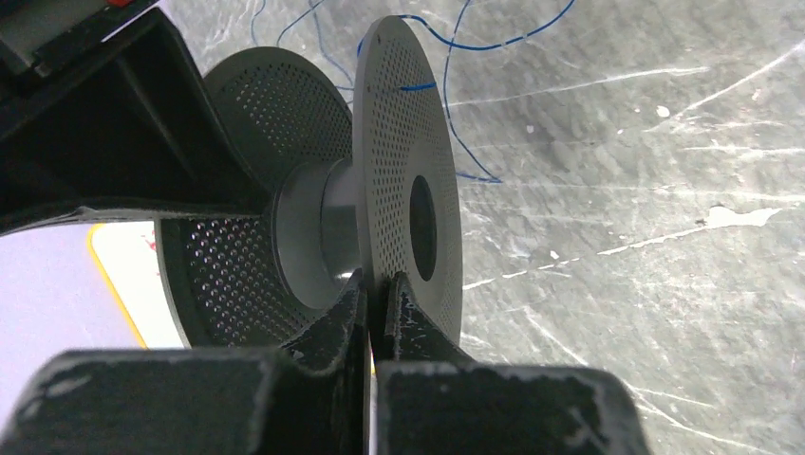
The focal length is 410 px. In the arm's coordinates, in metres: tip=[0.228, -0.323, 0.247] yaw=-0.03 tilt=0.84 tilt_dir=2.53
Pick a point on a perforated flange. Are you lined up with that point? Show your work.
Perforated flange: pixel (392, 255)
Where the gripper would land, going straight down: (610, 151)
Offset right in the image ~ 0.006 m (measured parallel to the ground, though from here the point appears left of the landing spot)
Offset up in the image ~ 0.013 m (measured parallel to the ground, though from here the point appears below the landing spot)
Image right, in the arm's axes = (cos(yaw), sin(yaw)) = (cos(-0.03), sin(-0.03)) = (1.000, -0.030)
Image up, in the arm's axes = (-sin(yaw), cos(yaw)) = (0.030, 1.000)
Move = offset right * image right + offset up * image up = 0.006 * (1.000, -0.030) + 0.013 * (0.030, 1.000) = (0.006, 0.013) m
Target = tip + move = (0.228, -0.323) + (0.006, 0.013) = (0.234, -0.310) m
Distance to move = sqrt(0.006**2 + 0.013**2) = 0.014 m
Lined up (within 0.02 m)? 0.014 < 0.02, so yes
